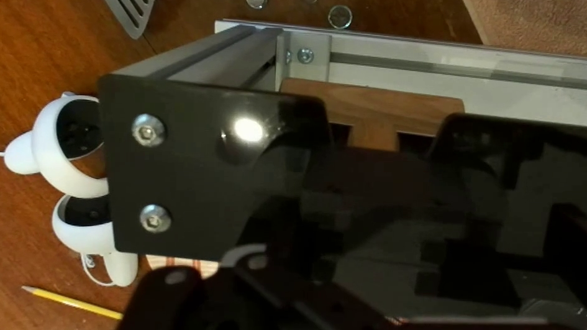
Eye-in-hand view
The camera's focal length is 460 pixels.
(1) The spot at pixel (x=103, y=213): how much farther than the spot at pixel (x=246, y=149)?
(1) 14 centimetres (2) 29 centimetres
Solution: 2
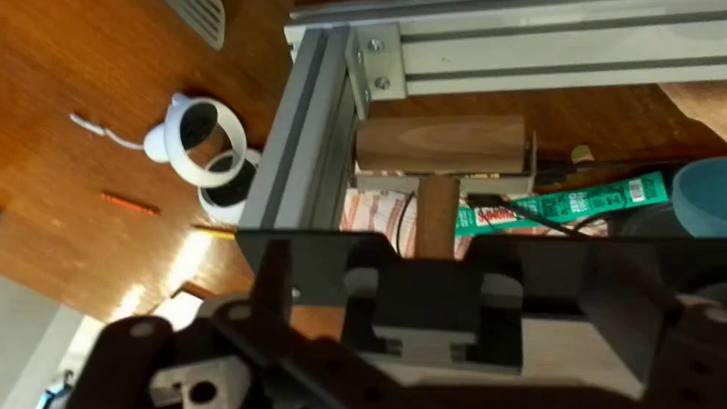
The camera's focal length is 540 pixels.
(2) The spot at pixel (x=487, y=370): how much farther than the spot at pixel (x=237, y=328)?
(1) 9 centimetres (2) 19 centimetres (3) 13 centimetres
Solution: 2
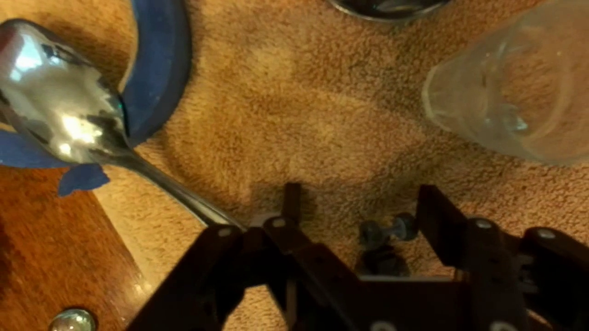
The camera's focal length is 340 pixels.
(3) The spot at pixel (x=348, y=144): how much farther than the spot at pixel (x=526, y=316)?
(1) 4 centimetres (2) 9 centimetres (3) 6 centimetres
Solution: 2
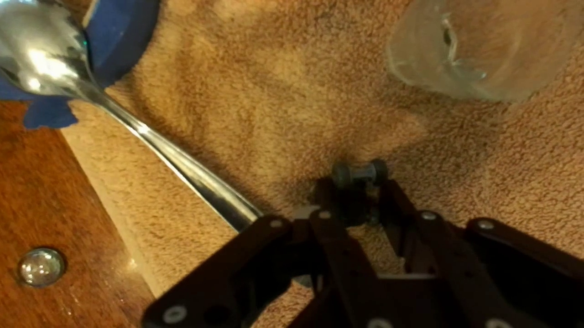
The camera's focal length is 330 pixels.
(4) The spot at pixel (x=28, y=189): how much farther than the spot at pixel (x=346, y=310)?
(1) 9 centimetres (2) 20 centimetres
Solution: 1
